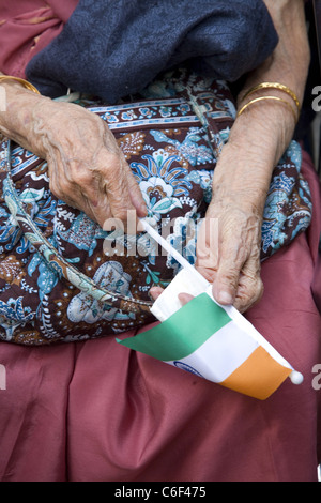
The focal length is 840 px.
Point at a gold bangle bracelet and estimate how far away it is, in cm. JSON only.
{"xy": [269, 97], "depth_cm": 98.6}
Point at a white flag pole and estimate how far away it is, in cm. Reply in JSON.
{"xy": [228, 308], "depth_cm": 78.8}
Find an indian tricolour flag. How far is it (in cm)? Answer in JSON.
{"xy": [212, 340], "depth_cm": 76.7}
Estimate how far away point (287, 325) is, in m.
0.879
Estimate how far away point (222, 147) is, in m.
0.944
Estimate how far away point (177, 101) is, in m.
0.955
